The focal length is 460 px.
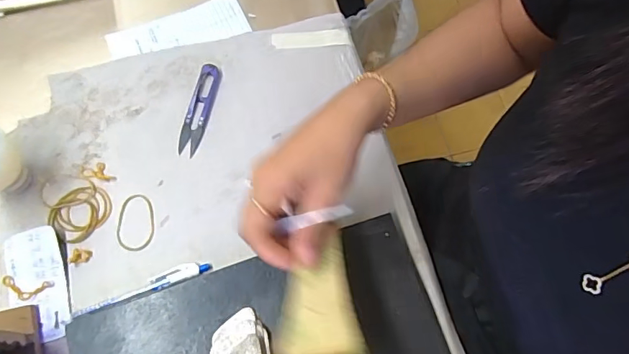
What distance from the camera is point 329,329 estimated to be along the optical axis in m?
0.308

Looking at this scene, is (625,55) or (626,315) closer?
(625,55)

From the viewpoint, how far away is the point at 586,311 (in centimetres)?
23.8

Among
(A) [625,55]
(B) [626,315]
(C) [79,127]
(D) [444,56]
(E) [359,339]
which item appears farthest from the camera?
(C) [79,127]

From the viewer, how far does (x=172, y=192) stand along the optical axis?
462mm

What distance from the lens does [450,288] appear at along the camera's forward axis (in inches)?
17.16

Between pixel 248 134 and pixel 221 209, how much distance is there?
8.4cm

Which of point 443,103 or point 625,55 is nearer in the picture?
point 625,55

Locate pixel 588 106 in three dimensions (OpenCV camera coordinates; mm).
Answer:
(126, -32, 214)

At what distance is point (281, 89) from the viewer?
1.642 ft

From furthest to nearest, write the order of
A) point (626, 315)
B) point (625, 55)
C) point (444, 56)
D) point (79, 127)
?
point (79, 127) > point (444, 56) > point (626, 315) > point (625, 55)

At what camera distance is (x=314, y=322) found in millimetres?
307

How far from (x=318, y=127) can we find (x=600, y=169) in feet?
0.566

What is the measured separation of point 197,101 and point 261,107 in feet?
0.220

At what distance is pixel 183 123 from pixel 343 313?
272mm

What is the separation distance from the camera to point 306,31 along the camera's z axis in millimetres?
516

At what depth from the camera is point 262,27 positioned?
526 millimetres

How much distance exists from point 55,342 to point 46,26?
13.38 inches

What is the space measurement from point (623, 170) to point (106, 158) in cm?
44.0

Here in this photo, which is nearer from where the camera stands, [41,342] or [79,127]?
[41,342]

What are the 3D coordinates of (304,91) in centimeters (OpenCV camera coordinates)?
(-1.0, -9.2, 50.1)

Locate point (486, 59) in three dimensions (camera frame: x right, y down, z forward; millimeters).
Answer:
(147, -101, 397)

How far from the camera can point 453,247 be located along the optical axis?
458 millimetres
